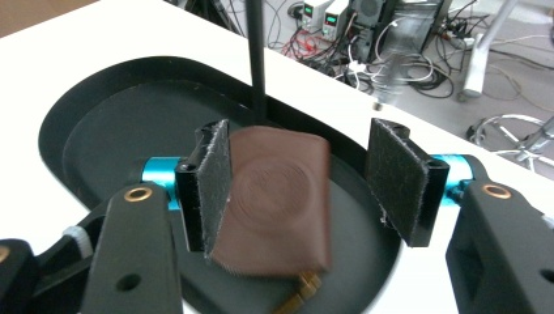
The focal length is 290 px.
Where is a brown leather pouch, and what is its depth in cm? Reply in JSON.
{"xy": [278, 196], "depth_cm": 18.3}
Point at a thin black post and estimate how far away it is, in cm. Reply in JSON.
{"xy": [256, 56], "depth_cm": 19.8}
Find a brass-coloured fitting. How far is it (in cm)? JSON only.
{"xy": [301, 291], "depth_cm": 17.1}
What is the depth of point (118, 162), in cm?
23.3
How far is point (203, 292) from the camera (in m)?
0.174
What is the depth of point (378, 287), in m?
0.165
